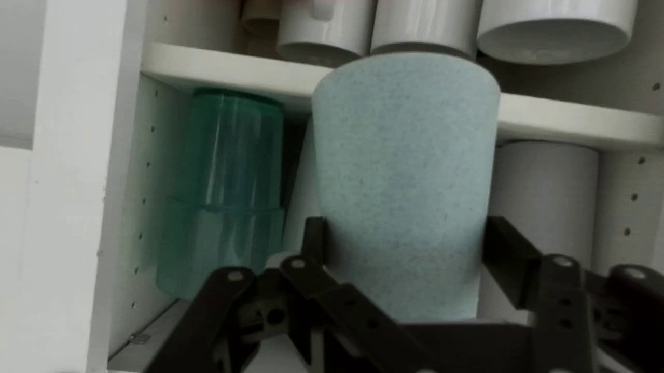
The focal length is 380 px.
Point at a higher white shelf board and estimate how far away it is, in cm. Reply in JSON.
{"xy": [603, 128], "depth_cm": 23.6}
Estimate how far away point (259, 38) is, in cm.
48.0
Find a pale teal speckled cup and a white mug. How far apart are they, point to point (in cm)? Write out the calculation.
Pale teal speckled cup: at (406, 104), depth ≈ 13.6 cm
White mug: at (326, 26), depth ≈ 36.2 cm
Difference across the image ≈ 12.8 cm
Depth difference = 36.2 - 13.6 = 22.6 cm
Total distance = √(difference across the image² + depth difference²) = √(12.8² + 22.6²) = 26.0 cm
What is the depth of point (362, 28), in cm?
37.4
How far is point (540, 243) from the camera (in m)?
0.272
